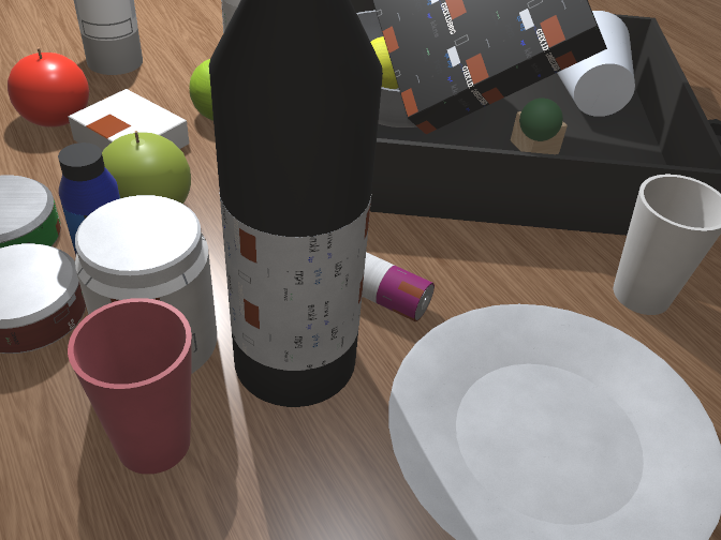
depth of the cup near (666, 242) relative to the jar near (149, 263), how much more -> About 3.6 inches.
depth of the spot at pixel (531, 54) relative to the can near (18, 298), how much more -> About 3.0 inches.
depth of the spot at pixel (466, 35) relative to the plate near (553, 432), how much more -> About 4.9 inches.
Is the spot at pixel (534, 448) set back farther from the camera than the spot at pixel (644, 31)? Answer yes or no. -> No.
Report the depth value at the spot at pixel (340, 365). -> About 19.5 inches.
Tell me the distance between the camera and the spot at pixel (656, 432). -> About 19.6 inches.
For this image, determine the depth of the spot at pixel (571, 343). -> About 21.5 inches.
